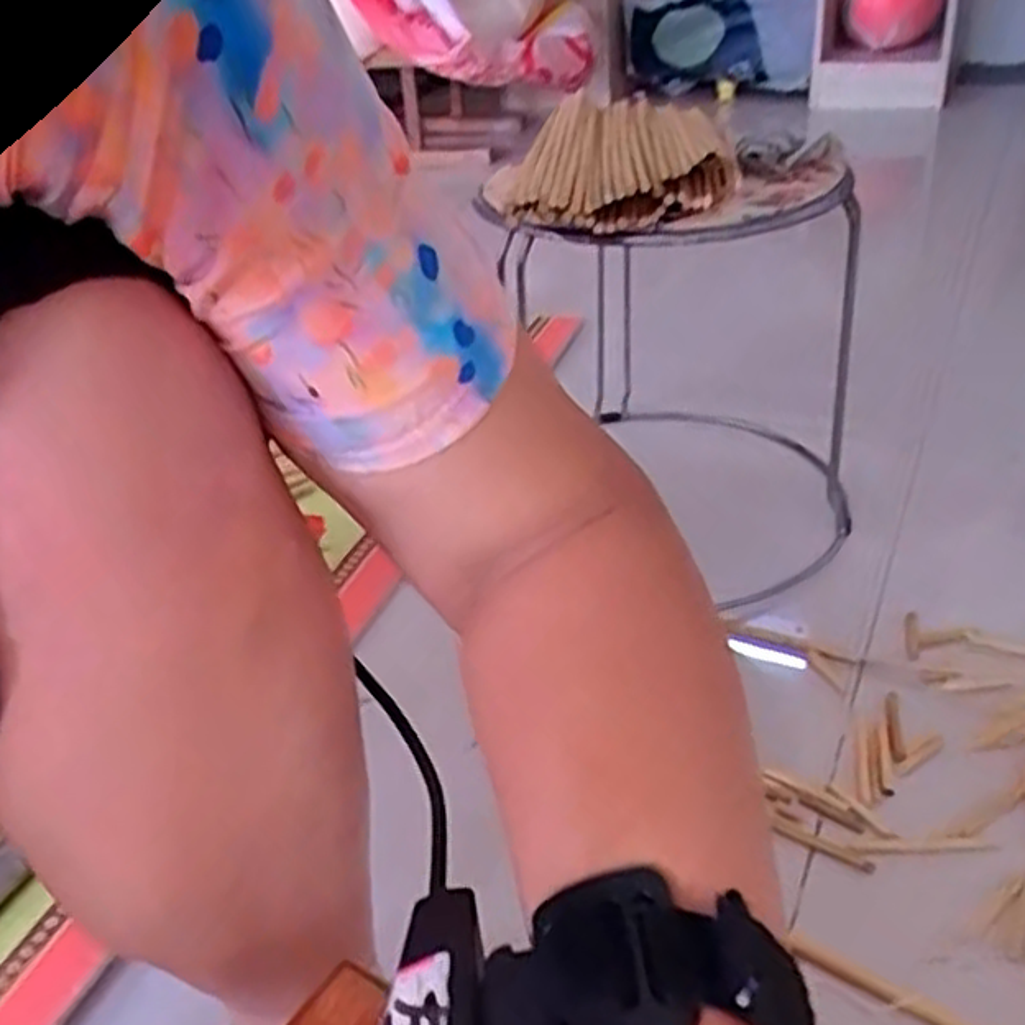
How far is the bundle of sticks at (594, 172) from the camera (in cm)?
74.9
